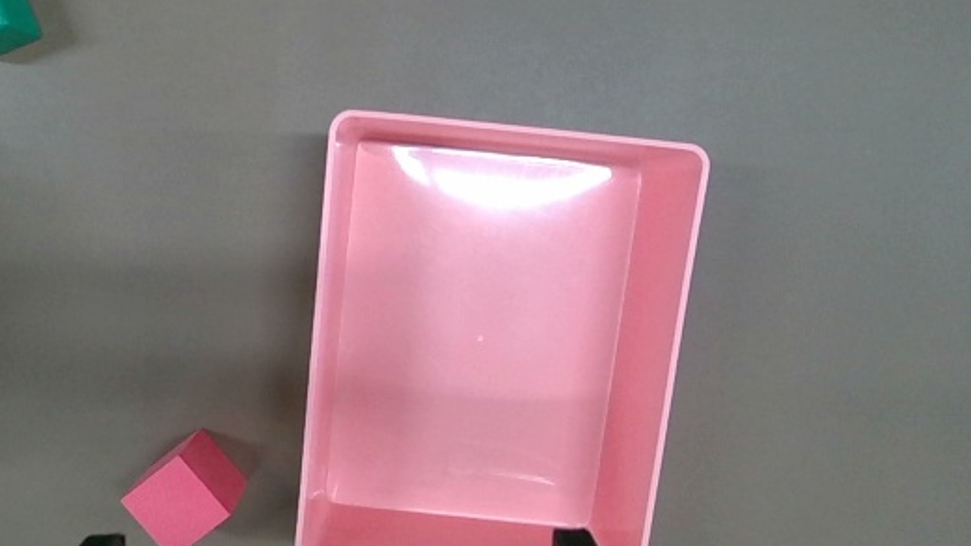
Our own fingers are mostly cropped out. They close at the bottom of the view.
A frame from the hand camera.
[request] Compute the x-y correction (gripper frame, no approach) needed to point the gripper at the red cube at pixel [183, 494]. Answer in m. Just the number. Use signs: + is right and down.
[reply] [-0.138, 0.142]
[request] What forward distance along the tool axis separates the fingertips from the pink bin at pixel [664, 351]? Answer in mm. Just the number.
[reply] 318
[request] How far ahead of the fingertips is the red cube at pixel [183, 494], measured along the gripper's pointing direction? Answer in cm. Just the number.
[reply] 35.9
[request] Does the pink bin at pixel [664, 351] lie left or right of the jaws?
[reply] right
